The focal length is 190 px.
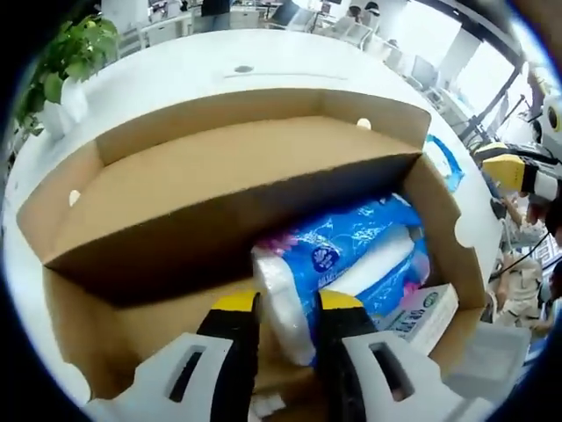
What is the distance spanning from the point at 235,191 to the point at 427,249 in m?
0.162

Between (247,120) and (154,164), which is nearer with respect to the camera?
(154,164)

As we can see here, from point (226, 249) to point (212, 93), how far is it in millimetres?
260

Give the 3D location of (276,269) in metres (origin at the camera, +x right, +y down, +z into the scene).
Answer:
(-0.007, 0.037, 0.109)

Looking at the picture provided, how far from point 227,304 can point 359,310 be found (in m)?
0.067

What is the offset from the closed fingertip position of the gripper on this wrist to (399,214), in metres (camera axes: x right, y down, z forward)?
(0.092, -0.046, 0.004)

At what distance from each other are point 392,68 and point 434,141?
4.667 meters

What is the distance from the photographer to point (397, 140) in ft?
0.455

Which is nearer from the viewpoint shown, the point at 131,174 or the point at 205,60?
the point at 131,174

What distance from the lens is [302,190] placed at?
9.2 centimetres

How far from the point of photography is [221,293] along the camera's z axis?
0.414ft

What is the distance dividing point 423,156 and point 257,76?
0.311 metres

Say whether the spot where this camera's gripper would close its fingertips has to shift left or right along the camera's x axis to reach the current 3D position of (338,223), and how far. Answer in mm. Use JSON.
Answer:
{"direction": "right", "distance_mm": 35}

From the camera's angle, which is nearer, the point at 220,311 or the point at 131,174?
the point at 220,311

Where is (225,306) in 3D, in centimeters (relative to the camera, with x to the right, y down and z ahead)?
(-3.2, 5.0, 8.2)

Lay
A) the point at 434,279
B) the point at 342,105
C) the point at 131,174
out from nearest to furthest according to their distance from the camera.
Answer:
the point at 131,174
the point at 434,279
the point at 342,105

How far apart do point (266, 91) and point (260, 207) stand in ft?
0.540

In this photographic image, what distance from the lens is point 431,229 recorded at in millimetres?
123

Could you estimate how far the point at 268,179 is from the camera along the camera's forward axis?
7.8cm

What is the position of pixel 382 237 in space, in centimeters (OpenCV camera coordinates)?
(6.9, 2.1, 12.3)

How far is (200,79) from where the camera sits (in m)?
0.257

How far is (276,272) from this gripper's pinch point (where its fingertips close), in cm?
2.0

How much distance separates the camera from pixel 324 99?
213 millimetres

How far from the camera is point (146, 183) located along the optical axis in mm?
85

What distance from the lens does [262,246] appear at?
4.42 inches

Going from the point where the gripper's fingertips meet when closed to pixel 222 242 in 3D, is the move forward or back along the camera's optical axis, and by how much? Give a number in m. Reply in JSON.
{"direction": "back", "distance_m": 0.026}

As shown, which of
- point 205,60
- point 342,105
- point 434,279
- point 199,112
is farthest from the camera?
point 205,60
